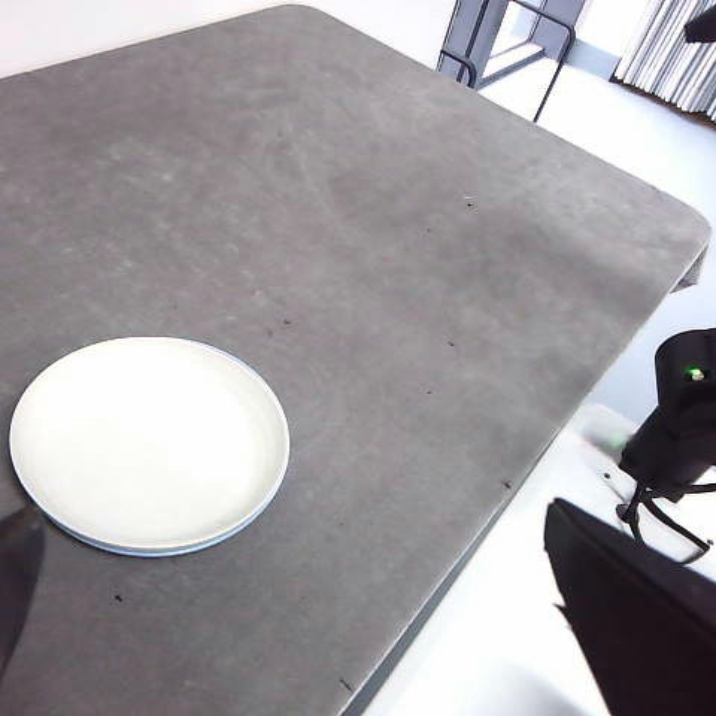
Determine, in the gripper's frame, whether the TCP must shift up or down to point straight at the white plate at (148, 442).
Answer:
Down
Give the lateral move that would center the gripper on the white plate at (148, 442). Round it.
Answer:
12 centimeters left
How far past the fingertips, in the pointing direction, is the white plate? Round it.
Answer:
Approx. 37 centimeters
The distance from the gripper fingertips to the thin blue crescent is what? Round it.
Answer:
Approx. 39 centimeters
